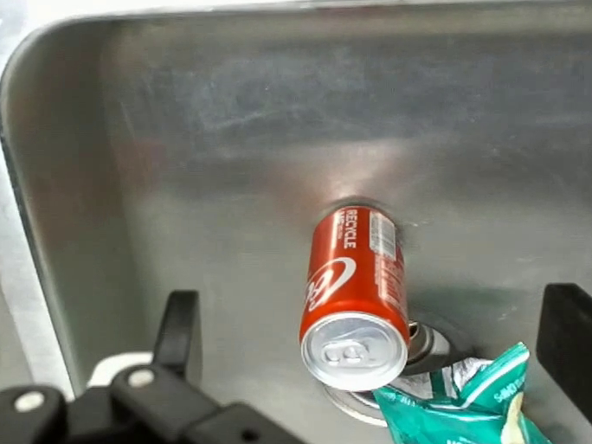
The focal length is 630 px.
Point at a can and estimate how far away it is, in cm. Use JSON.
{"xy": [354, 337], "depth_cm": 31.9}
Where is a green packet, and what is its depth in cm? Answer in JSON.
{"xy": [466, 417], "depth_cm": 40.0}
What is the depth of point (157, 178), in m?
0.394
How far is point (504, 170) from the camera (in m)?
0.366
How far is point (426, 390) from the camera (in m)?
0.435
